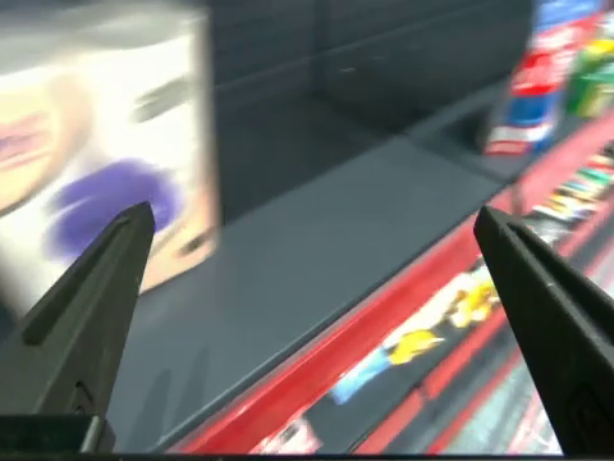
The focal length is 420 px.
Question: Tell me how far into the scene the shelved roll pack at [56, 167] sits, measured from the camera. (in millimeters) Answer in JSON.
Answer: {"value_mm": 242}

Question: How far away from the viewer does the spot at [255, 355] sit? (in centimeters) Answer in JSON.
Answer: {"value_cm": 30.1}

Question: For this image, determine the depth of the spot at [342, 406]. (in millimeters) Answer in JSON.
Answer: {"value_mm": 701}

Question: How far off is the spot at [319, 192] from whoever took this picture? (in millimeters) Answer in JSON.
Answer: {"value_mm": 446}

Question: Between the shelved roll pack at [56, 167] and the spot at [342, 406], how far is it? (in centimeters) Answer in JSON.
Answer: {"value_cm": 60.3}

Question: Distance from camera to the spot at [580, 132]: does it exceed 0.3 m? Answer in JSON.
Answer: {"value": true}

